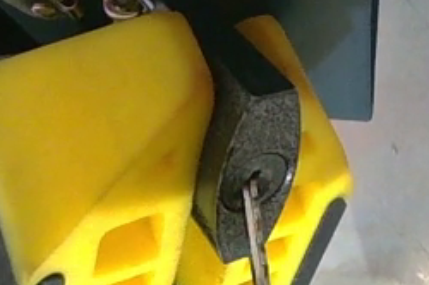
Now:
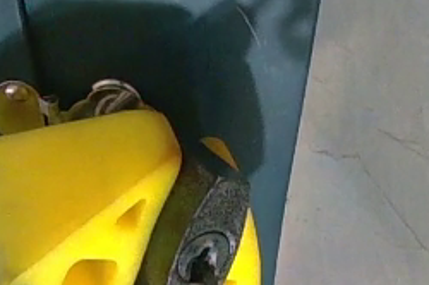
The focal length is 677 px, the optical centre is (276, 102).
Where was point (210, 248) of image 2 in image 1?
moved
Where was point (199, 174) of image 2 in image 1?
moved
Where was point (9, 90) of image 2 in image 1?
moved
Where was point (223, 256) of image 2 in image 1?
moved
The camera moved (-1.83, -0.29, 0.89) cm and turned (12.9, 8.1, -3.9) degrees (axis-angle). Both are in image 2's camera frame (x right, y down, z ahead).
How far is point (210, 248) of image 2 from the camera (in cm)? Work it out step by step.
In image 1: it moved, so can't triangulate
Depth by eye ≈ 12.1 cm
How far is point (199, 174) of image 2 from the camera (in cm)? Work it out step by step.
In image 1: it moved, so can't triangulate
Depth by eye ≈ 12.0 cm
